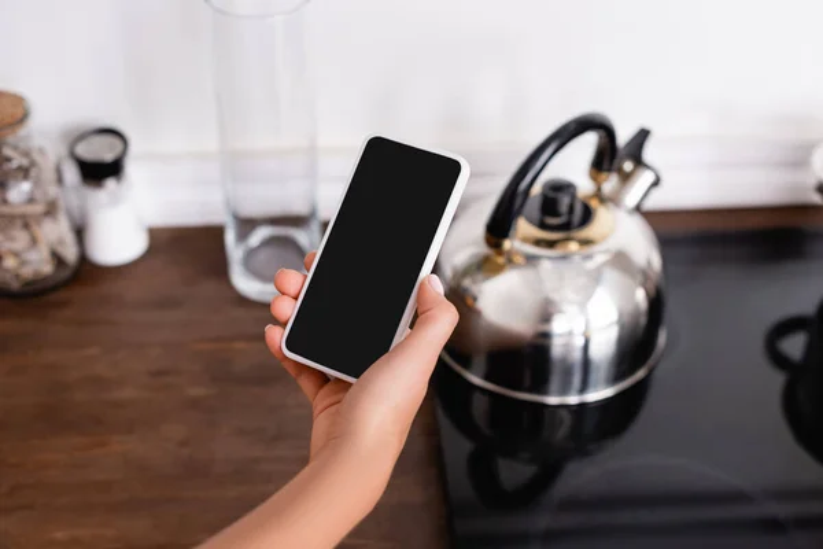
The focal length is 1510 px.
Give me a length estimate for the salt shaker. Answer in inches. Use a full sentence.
The longest side of the salt shaker is approximately 4 in.
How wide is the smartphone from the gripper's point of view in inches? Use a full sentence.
The span of the smartphone from edge to edge is 3 in.
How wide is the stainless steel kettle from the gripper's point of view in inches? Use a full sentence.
Edge to edge, the stainless steel kettle spans 8 in.
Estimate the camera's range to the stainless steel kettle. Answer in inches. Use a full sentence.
The z-distance from the camera to the stainless steel kettle is 41 in.
